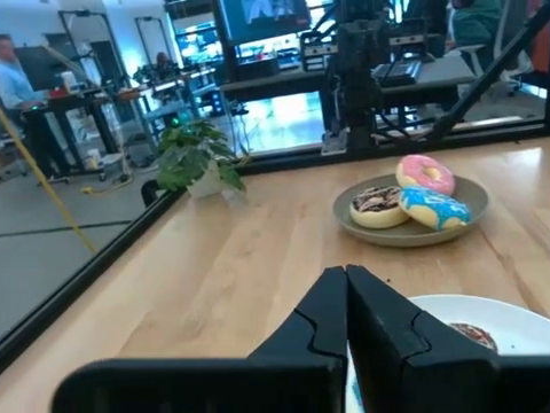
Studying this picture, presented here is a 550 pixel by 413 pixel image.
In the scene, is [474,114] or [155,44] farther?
[155,44]

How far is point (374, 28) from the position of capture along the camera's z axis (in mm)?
512

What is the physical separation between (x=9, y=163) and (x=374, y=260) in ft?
18.35

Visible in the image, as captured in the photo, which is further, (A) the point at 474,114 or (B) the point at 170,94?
(B) the point at 170,94

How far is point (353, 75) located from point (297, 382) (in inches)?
27.61

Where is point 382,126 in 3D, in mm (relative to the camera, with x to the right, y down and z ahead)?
(216, -160, 732)

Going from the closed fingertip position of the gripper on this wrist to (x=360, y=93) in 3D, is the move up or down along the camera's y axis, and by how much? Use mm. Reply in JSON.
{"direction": "up", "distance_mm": 231}

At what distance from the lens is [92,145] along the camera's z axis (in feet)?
12.74

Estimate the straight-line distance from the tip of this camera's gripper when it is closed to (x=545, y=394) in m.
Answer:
0.07

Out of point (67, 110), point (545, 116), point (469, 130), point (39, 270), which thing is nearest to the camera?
point (545, 116)

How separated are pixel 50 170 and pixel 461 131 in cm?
412.4

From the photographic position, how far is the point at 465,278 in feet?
1.16

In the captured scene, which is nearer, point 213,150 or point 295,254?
point 295,254

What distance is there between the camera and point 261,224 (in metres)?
0.56

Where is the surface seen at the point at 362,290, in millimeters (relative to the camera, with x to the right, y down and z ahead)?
(21, 20, 85)

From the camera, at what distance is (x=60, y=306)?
0.46 m

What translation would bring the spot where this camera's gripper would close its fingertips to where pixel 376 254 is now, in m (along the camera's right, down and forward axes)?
(0.099, 0.035, 0.316)

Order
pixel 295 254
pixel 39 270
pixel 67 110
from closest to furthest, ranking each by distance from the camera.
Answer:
1. pixel 295 254
2. pixel 39 270
3. pixel 67 110

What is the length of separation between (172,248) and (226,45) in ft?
2.82

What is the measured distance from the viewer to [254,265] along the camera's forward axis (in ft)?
1.52

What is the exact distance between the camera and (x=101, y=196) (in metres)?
3.60

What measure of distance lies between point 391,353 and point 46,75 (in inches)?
187.69

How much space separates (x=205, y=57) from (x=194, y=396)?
447.8 cm

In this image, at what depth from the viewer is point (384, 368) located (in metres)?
0.07

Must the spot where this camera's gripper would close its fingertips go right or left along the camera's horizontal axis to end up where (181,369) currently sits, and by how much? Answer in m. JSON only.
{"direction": "left", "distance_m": 0.028}

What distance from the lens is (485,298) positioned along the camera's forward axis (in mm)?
292

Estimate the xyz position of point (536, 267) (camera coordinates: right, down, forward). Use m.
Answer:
(0.258, 0.060, 0.342)
